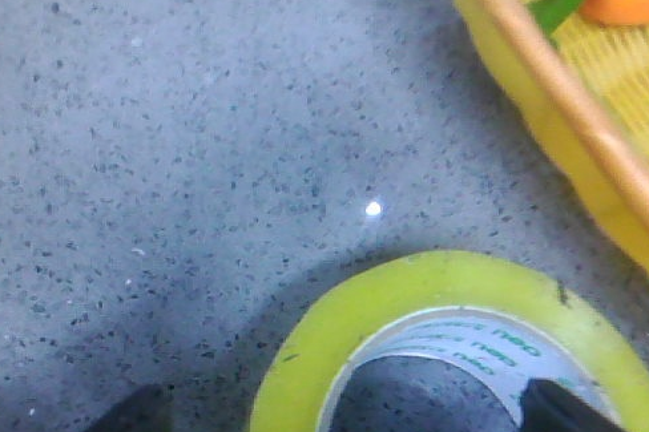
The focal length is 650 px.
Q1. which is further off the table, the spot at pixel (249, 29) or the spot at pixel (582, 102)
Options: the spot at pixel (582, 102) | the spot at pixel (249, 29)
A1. the spot at pixel (582, 102)

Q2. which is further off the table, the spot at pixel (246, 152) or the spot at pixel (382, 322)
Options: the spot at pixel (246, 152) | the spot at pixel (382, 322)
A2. the spot at pixel (382, 322)

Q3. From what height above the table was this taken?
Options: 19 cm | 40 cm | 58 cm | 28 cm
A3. 19 cm

